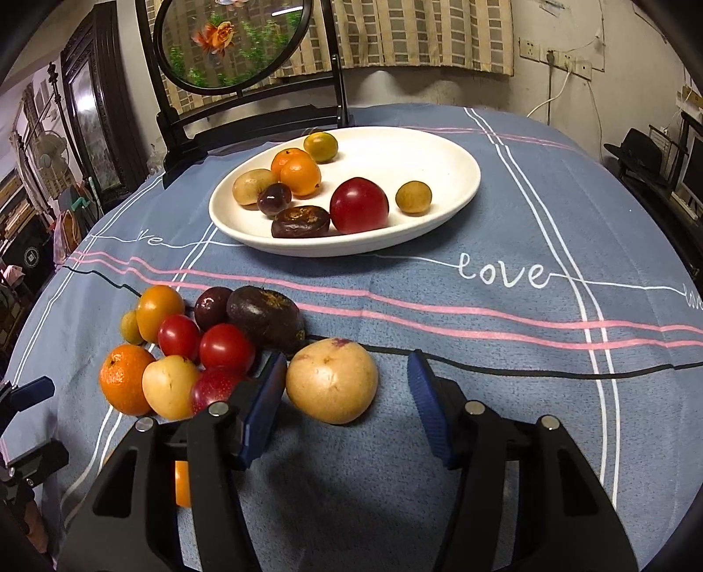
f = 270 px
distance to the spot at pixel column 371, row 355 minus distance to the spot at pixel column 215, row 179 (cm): -19.6
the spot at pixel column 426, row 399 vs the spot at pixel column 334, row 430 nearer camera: spot at pixel column 426, row 399
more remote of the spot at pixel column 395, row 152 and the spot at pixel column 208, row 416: spot at pixel column 395, row 152
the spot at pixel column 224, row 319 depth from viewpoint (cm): 14.9
